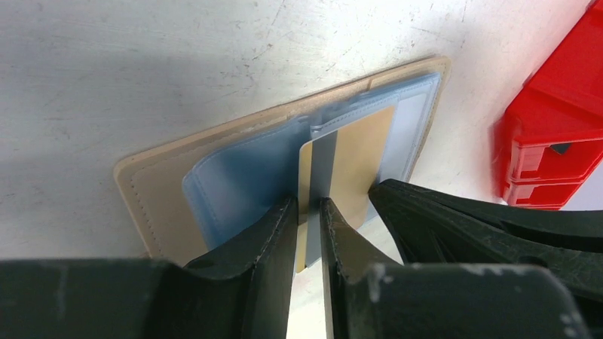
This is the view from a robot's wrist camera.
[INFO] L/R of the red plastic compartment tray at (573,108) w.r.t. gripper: Right.
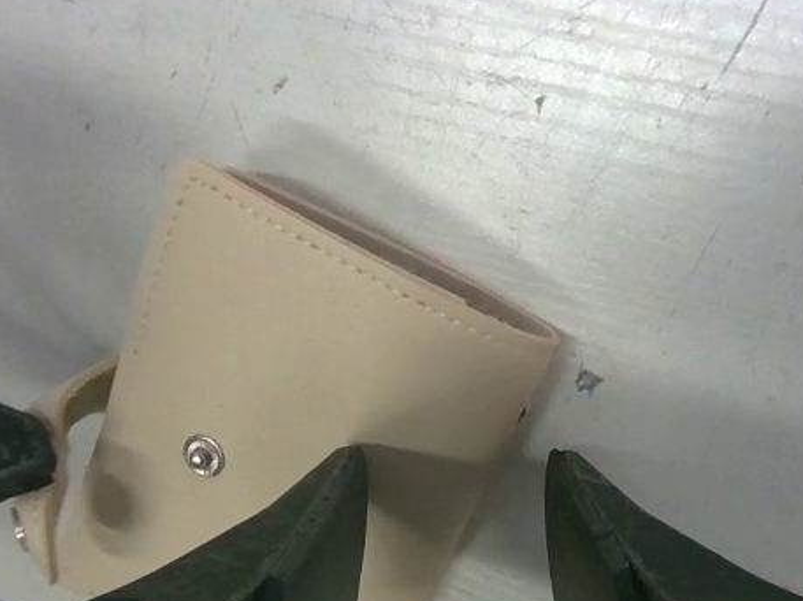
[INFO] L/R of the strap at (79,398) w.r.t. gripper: Left.
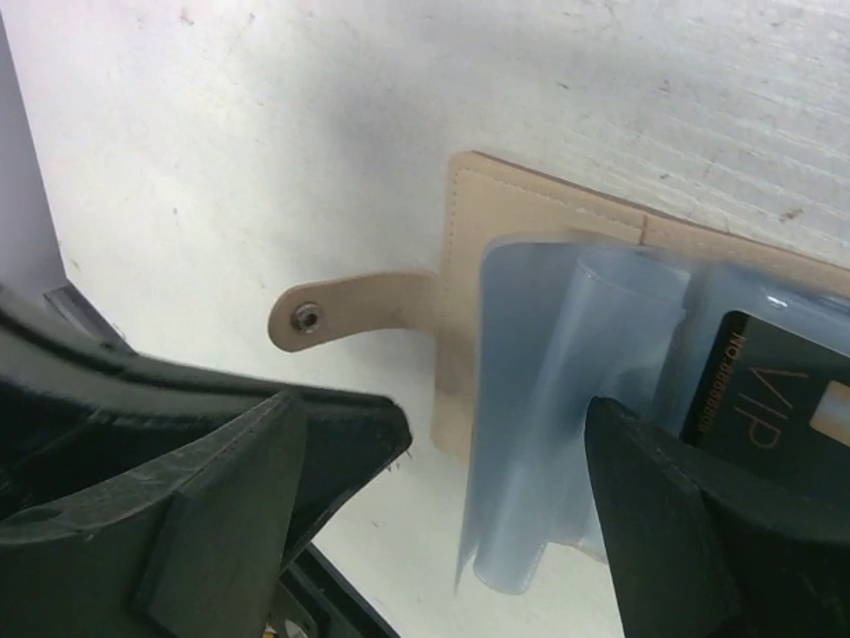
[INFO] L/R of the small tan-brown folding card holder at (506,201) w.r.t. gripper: Right.
